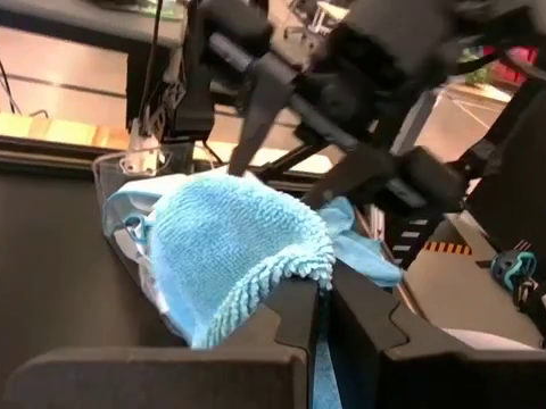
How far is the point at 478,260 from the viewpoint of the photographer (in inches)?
85.01

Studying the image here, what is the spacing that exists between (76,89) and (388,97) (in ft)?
8.888

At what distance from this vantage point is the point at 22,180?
1.866 feet

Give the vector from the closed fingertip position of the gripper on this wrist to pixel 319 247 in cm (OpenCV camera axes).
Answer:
(-0.2, -0.9, -1.3)

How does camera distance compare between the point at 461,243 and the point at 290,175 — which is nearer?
the point at 290,175

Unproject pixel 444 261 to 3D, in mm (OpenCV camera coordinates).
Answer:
(985, 331, 2073)

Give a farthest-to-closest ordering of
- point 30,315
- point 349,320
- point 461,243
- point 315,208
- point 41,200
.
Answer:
point 461,243, point 41,200, point 30,315, point 315,208, point 349,320

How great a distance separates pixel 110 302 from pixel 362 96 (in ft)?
1.244

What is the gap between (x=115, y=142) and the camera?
0.699m

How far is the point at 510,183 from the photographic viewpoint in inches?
85.06

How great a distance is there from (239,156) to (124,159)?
1.297ft

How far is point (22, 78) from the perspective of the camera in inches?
93.05

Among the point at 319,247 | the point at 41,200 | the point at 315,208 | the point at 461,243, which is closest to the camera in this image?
the point at 319,247

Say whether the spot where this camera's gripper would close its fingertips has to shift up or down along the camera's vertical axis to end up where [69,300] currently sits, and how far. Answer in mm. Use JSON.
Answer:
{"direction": "down", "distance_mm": 91}

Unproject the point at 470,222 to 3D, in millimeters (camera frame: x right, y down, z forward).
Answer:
(1363, 122, 2481)

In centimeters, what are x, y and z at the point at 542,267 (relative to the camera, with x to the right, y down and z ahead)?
(146.9, 34.5, 193.6)

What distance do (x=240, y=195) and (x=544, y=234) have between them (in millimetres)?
2369

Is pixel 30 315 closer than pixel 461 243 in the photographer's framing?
Yes

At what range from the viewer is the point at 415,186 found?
225mm

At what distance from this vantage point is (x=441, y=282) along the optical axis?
1.924 meters

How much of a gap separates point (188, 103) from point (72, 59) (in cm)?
276.3

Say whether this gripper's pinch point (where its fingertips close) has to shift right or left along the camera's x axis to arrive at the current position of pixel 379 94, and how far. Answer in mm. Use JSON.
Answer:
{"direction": "right", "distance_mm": 49}

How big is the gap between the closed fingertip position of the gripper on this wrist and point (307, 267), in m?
0.021

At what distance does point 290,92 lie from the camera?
0.207m

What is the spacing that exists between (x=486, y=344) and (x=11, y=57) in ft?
10.297

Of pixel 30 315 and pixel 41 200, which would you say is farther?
pixel 41 200

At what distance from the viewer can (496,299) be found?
6.324 feet
